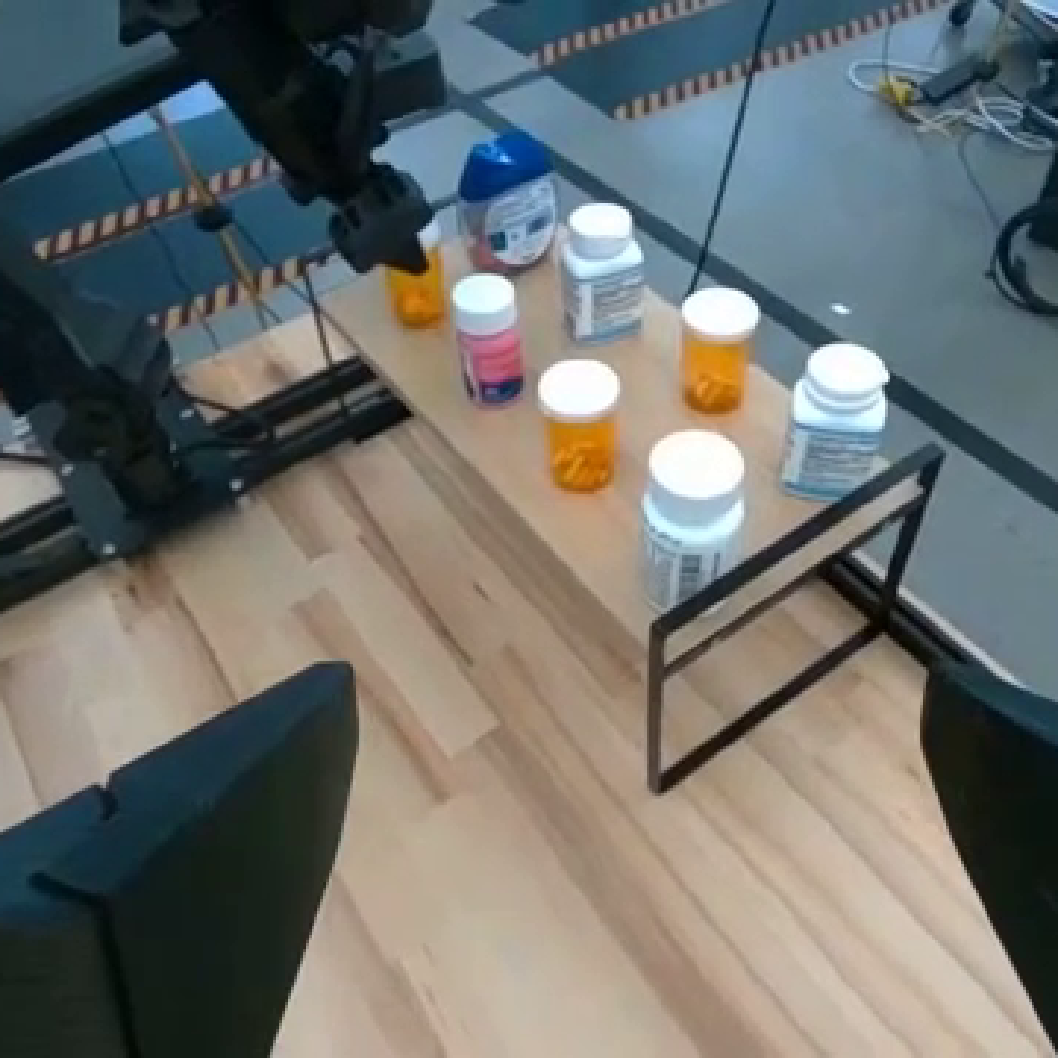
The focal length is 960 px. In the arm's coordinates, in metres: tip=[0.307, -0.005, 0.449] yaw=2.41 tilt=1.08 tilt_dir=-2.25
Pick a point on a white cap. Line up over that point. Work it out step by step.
White cap: pixel (577, 386)
Where the gripper would land: below the picture
Offset right in the picture ≈ -0.025 m
Offset up in the picture ≈ 0.351 m
Picture right, in the arm's axes = (cos(yaw), sin(yaw)) = (cos(2.41), sin(2.41)) = (-0.744, 0.668)
Picture up, in the arm's axes = (-sin(yaw), cos(yaw)) = (-0.668, -0.744)
Move = offset right * picture right + offset up * picture up = -0.025 * (-0.744, 0.668) + 0.351 * (-0.668, -0.744) = (-0.216, -0.278) m
New position = tip + move = (0.307, -0.005) + (-0.216, -0.278) = (0.091, -0.283) m
Length of the move = sqrt((-0.216)^2 + (-0.278)^2) = 0.352 m
Lined up already (within 0.02 m)? 0.352 >= 0.02, so no
